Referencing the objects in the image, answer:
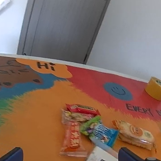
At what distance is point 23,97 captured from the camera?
0.314m

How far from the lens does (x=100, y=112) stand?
357 mm

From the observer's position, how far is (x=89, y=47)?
2055 mm

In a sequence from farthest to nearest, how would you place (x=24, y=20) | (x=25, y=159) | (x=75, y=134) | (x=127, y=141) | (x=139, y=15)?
(x=24, y=20)
(x=139, y=15)
(x=127, y=141)
(x=75, y=134)
(x=25, y=159)

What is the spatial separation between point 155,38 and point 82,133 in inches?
41.21

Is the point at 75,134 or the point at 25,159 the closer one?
the point at 25,159

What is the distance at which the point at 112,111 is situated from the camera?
376 millimetres

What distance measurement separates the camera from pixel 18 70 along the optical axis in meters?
0.401

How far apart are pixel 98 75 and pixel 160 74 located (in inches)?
26.53

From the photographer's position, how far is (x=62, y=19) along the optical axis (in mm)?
1775

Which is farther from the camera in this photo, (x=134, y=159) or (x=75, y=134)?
(x=75, y=134)

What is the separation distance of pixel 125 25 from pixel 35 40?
98.0 centimetres

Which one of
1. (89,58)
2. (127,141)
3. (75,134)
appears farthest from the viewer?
(89,58)

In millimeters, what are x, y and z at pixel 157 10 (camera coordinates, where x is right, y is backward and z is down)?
(570, -1076, -544)

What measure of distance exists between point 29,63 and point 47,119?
22.0cm

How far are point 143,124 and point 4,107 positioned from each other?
1.018ft

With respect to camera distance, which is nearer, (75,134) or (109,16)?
(75,134)

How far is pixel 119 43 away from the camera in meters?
1.502

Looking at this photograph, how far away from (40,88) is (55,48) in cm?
163.5

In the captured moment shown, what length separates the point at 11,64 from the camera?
413mm

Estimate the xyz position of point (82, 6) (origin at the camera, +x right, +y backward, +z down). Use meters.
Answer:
(0.026, -1.751, -0.837)

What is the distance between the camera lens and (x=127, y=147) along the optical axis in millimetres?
288

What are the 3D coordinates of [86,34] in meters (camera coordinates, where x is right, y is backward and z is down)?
(0.078, -1.955, -0.550)
